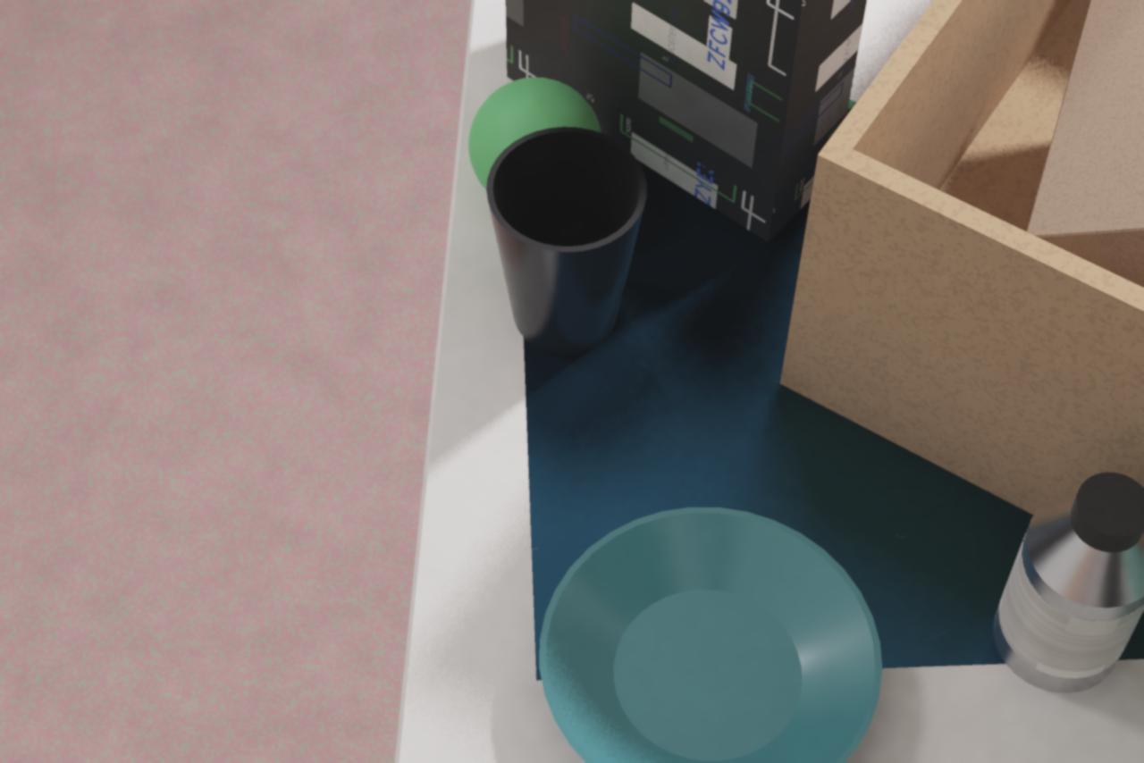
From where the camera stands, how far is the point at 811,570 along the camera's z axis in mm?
947

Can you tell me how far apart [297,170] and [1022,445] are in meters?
1.468

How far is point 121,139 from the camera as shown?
2329mm

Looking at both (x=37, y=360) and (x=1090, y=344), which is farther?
(x=37, y=360)

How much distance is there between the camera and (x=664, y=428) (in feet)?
3.310

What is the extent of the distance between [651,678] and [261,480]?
47.52 inches

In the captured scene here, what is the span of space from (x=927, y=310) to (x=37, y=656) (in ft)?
4.194

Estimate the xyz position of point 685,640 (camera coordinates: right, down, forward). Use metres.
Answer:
(0.050, 0.114, 0.943)

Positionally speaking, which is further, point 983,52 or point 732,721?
point 983,52

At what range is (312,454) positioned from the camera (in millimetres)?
2107

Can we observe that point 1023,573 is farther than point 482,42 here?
No

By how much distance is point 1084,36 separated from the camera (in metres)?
1.001

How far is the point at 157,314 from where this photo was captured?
220.0 centimetres

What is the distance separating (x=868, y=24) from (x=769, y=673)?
39.6 centimetres

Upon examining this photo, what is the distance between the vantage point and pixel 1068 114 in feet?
3.140

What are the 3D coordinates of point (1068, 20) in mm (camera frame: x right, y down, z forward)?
(268, -195, 1153)

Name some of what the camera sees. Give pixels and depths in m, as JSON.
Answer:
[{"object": "bottle", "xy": [1075, 586], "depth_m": 0.868}]

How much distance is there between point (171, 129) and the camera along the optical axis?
233.7 centimetres
